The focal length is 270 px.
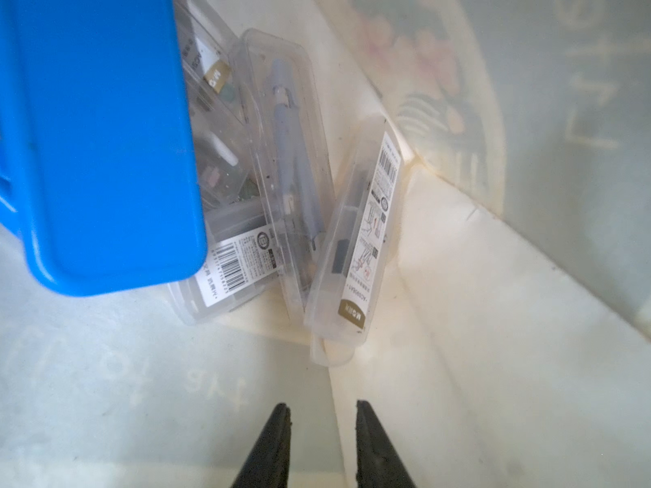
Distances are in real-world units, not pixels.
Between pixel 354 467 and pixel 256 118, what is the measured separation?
17.0 cm

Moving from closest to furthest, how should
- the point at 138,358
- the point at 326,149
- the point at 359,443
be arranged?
the point at 359,443, the point at 138,358, the point at 326,149

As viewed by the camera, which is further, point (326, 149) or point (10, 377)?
point (326, 149)

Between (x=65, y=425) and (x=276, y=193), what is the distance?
0.398ft

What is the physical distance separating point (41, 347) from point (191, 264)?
0.057 m

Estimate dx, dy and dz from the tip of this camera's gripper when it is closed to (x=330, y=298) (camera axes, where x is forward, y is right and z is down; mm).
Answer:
(43, 4, -29)

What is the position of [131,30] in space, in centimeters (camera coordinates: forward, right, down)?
(9.5, -6.6, -6.8)

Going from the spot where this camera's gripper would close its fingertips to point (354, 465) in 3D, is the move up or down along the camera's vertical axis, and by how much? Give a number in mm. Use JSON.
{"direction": "down", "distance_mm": 47}

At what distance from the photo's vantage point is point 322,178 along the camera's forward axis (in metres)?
0.163

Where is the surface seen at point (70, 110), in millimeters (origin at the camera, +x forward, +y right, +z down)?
(84, -78, -38)

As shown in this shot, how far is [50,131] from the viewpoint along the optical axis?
0.264 feet

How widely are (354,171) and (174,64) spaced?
0.099 metres

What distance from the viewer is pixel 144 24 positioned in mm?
98

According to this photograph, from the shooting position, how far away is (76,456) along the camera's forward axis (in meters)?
0.088

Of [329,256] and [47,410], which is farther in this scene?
[329,256]

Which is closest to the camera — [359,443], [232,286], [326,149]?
[359,443]

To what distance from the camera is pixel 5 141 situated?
0.245ft

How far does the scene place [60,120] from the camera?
0.082 meters

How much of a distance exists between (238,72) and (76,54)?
7.3 cm

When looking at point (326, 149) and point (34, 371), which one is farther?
point (326, 149)

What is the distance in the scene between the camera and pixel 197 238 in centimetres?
11.0

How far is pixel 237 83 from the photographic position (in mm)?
146

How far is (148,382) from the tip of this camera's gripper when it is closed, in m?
0.075

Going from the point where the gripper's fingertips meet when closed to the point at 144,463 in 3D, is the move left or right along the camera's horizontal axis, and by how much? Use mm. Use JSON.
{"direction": "left", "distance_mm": 66}

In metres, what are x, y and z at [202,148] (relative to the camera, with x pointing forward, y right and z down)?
(0.146, -0.065, -0.047)

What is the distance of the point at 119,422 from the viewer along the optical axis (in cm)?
9.9

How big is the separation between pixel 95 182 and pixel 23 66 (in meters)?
0.032
